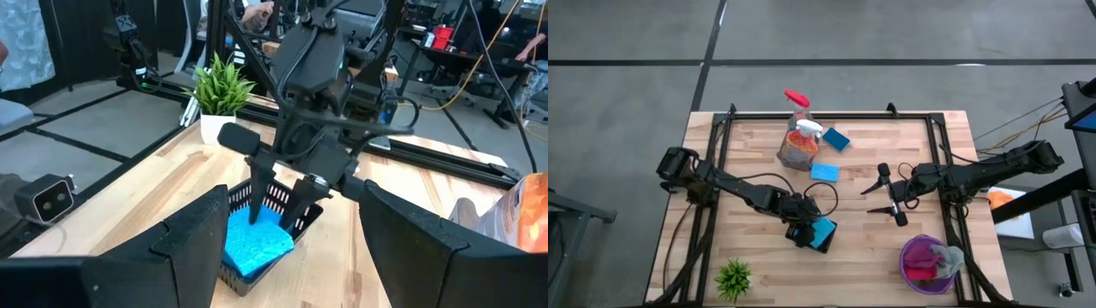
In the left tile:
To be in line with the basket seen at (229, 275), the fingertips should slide 2.2 in left.
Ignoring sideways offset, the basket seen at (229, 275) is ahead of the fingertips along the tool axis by 5.2 in.
